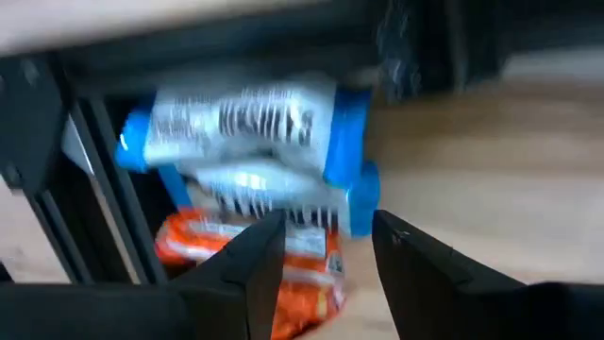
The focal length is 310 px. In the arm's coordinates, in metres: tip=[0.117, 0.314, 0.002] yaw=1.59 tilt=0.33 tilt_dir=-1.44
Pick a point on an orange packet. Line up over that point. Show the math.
Orange packet: pixel (300, 265)
Where the gripper would land: (332, 225)
Gap right in the image ≈ -0.012 m
Gap up in the image ≈ -0.021 m
Image right, in the arm's axes = (cos(yaw), sin(yaw)) = (cos(1.59), sin(1.59)) = (-0.019, 1.000)
Image up, in the arm's axes = (-sin(yaw), cos(yaw)) = (-1.000, -0.019)
Move = gap right × image right + gap up × image up = -0.012 × (-0.019, 1.000) + (-0.021) × (-1.000, -0.019) = (0.021, -0.012) m
Goal = tip + move = (0.117, 0.314) + (0.021, -0.012) = (0.138, 0.302) m
Distance to move = √(0.021² + (-0.012)²) = 0.024 m
Lined up already (within 0.02 m)? 0.024 ≥ 0.02, so no
